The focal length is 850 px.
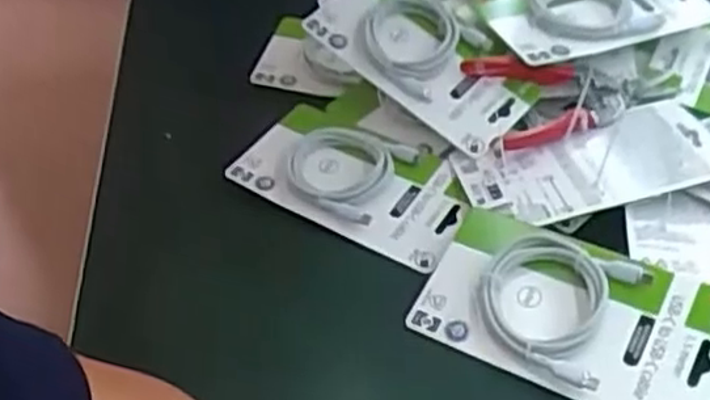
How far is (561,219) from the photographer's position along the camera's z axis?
56.8 cm

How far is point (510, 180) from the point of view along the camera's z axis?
606 mm

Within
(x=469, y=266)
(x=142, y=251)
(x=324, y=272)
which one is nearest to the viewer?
(x=469, y=266)

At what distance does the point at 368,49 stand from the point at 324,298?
0.662 feet

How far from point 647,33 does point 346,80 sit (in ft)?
0.80

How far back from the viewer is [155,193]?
68.9 cm

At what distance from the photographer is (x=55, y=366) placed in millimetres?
349

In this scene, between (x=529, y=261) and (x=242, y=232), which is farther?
(x=242, y=232)

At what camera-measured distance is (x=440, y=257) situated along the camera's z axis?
574 mm

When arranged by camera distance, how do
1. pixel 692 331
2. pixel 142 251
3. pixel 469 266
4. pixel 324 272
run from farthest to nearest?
pixel 142 251 > pixel 324 272 > pixel 469 266 > pixel 692 331

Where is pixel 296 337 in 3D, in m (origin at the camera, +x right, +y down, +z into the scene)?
(-0.045, 0.105, 0.649)

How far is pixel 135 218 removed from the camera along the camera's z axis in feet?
2.30

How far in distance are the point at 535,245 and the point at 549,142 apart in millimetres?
108

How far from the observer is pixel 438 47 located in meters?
0.66

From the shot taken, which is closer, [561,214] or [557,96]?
[561,214]

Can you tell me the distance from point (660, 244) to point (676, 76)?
0.575 ft

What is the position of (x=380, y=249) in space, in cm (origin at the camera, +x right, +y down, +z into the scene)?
(1.8, 3.5, 58.9)

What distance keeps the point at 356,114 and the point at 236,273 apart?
0.520ft

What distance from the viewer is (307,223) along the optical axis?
0.62 metres

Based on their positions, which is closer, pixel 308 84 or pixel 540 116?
pixel 540 116

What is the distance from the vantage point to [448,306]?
53.7 centimetres

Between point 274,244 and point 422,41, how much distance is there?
0.653 feet

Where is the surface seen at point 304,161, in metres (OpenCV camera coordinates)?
(-0.038, -0.029, 0.644)
